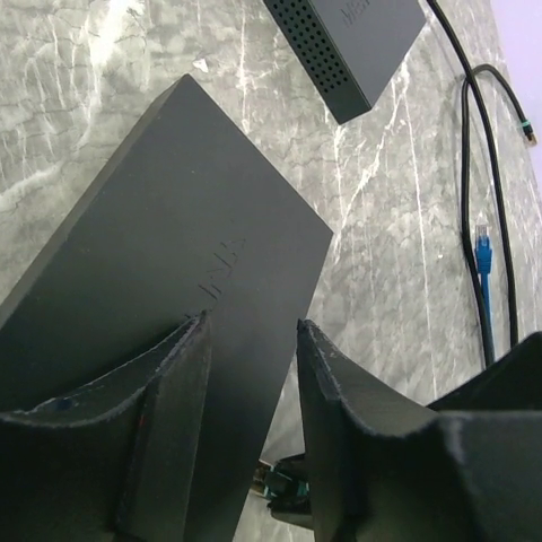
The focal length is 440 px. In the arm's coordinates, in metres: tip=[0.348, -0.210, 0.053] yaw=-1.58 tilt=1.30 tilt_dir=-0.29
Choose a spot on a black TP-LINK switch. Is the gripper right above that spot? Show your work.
Black TP-LINK switch: pixel (350, 44)
Spot straight below the gripper: (223, 331)
Gap right in the picture: about 0.080 m
Gap up in the picture: about 0.182 m
Picture right, in the arm's axes = (cos(yaw), sin(yaw)) = (cos(-1.58), sin(-1.58)) = (-0.009, -1.000)
Picture up, in the arm's axes = (-sin(yaw), cos(yaw)) = (1.000, -0.009)
Move = gap right * picture right + gap up * picture up = 0.080 * (-0.009, -1.000) + 0.182 * (1.000, -0.009) = (0.181, -0.082) m
Target = tip + move = (0.348, -0.210) + (0.181, -0.082) = (0.529, -0.292) m
Length of the move = sqrt(0.181^2 + (-0.082)^2) = 0.199 m
Lined up (within 0.02 m)? 0.199 >= 0.02, so no
